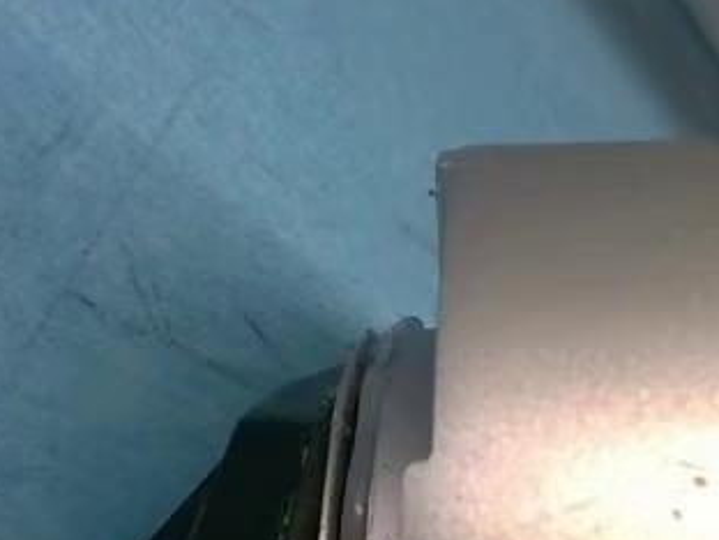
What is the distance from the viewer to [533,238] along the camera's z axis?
0.073m

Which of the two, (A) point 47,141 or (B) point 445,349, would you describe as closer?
(B) point 445,349

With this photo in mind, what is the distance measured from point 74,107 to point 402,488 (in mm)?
83

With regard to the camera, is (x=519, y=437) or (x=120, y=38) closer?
(x=519, y=437)

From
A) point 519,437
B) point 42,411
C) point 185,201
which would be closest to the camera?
point 519,437

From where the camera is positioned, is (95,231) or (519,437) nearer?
(519,437)

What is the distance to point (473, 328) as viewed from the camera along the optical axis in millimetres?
69

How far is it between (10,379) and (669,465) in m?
0.075

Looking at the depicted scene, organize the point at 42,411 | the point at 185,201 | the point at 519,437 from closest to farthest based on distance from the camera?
the point at 519,437, the point at 42,411, the point at 185,201

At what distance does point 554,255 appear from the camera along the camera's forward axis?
72 millimetres

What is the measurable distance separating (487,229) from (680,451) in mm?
24

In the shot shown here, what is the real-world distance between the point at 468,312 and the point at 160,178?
0.243ft

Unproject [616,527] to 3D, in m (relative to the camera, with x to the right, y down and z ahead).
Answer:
(0.017, 0.018, 0.059)

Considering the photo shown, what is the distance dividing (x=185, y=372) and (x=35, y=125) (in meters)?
0.037

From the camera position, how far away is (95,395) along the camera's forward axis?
4.38 inches

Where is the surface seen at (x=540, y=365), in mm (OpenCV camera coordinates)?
(13, 7, 66)

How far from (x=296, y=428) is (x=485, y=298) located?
0.020 metres

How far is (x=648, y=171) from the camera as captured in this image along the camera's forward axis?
0.078 meters

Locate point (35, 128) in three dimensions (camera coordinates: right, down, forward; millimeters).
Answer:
(-41, -18, 125)

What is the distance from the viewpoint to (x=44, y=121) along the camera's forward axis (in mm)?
126

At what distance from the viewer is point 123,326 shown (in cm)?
11.8

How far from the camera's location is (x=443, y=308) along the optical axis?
0.071 m

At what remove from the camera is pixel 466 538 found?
0.200 ft
